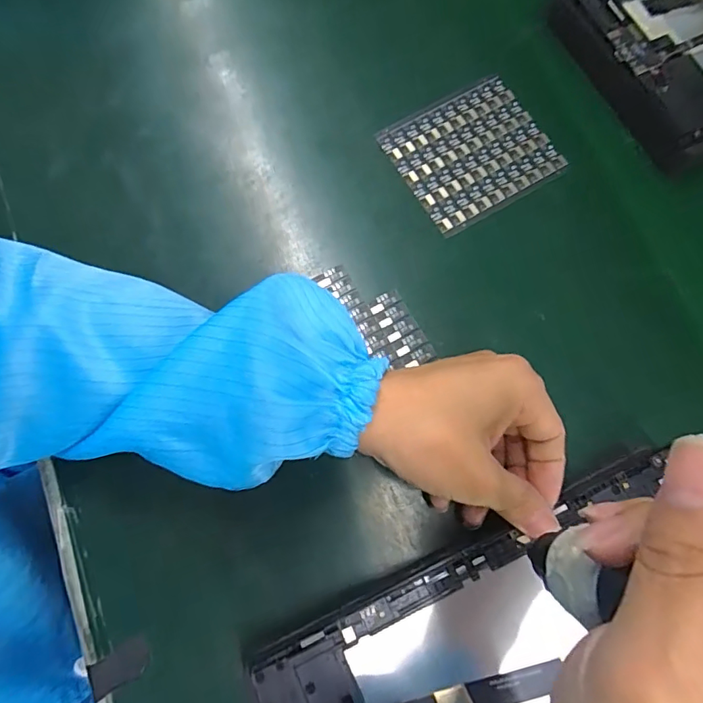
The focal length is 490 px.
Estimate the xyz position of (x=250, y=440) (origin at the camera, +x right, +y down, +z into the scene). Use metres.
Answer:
(-0.040, 0.036, 0.194)

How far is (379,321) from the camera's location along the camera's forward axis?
294 millimetres

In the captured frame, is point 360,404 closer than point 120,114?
Yes

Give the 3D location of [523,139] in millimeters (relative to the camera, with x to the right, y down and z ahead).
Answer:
(114, -141, 325)

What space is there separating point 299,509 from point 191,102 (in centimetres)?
27.2

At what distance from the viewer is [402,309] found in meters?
0.295

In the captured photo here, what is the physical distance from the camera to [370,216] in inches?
12.31

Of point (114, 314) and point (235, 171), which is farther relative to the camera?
point (235, 171)

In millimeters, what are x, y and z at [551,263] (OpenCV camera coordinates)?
(130, -57, 319)

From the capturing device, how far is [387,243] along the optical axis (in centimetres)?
30.9

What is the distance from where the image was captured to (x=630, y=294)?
32.1 centimetres

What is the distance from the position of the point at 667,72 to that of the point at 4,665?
50.5cm

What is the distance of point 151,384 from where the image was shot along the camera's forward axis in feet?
0.667

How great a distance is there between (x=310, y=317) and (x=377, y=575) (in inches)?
5.63

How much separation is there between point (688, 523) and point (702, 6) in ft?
1.296

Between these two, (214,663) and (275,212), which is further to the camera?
(275,212)

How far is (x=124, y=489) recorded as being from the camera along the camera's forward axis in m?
0.267

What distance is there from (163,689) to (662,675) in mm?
240

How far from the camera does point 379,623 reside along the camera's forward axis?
0.759ft

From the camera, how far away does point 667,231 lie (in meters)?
0.328

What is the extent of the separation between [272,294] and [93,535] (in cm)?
17.0

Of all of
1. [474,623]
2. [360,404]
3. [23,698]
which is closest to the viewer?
[360,404]

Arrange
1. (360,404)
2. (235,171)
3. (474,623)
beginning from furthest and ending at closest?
(235,171), (474,623), (360,404)
